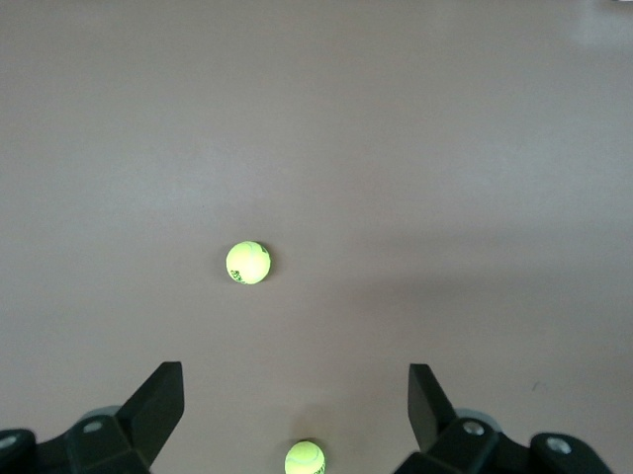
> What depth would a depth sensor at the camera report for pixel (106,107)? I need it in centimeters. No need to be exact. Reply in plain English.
62 cm or so.
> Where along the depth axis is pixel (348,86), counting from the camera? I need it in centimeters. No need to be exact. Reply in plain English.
The depth is 62 cm.
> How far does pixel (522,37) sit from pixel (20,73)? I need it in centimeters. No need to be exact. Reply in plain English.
Estimated: 81 cm.
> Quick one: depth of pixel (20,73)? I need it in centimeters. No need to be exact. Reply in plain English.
Looks like 61 cm.
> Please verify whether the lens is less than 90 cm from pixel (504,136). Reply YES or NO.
YES.
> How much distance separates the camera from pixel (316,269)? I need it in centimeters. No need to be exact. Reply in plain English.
64 cm from the camera.
